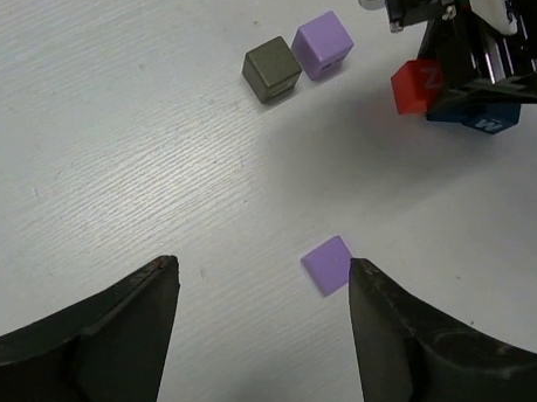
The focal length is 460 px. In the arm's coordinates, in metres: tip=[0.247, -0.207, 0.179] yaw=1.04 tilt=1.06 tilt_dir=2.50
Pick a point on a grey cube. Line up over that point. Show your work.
Grey cube: pixel (272, 70)
Where the gripper would land: (222, 280)
Offset right in the picture ~ 0.027 m
Offset up in the picture ~ 0.138 m
Picture right, in the arm's axes = (cos(yaw), sin(yaw)) = (cos(1.04), sin(1.04)) = (0.506, 0.862)
Picture up, in the arm's axes = (-sin(yaw), cos(yaw)) = (-0.862, 0.506)
Move = offset right * picture right + offset up * picture up = 0.027 * (0.506, 0.862) + 0.138 * (-0.862, 0.506) = (-0.105, 0.093) m
Target = tip + move = (0.247, -0.207) + (-0.105, 0.093) = (0.142, -0.114) m
Length of the move = sqrt((-0.105)**2 + 0.093**2) = 0.140 m
Lined up before the move (within 0.02 m)? 0.140 >= 0.02, so no
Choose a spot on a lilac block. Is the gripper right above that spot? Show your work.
Lilac block: pixel (322, 44)
Where the gripper would land: (222, 280)
Offset right in the picture ~ 0.061 m
Offset up in the picture ~ 0.160 m
Picture right, in the arm's axes = (cos(yaw), sin(yaw)) = (cos(1.04), sin(1.04)) = (0.506, 0.862)
Picture up, in the arm's axes = (-sin(yaw), cos(yaw)) = (-0.862, 0.506)
Move = offset right * picture right + offset up * picture up = 0.061 * (0.506, 0.862) + 0.160 * (-0.862, 0.506) = (-0.107, 0.134) m
Target = tip + move = (0.247, -0.207) + (-0.107, 0.134) = (0.140, -0.073) m
Length of the move = sqrt((-0.107)**2 + 0.134**2) = 0.171 m
Lined up (within 0.02 m)? 0.171 >= 0.02, so no
